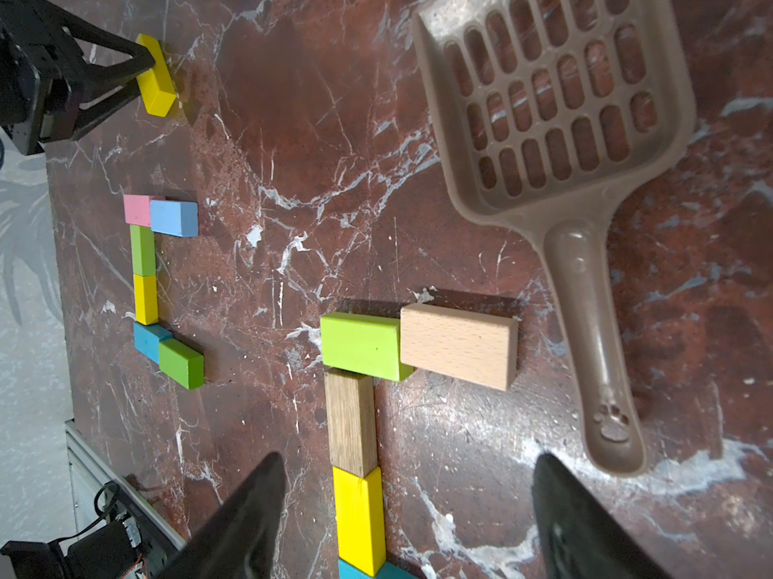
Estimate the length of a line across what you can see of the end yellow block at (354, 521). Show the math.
True size ≈ 3.3 cm
Edge pixels: (336, 523), (384, 520)
Size in pixels = √((384 − 336)² + (523 − 520)²) = 48 px
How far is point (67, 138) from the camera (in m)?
0.287
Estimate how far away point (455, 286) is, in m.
0.190
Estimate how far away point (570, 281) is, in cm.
13.8
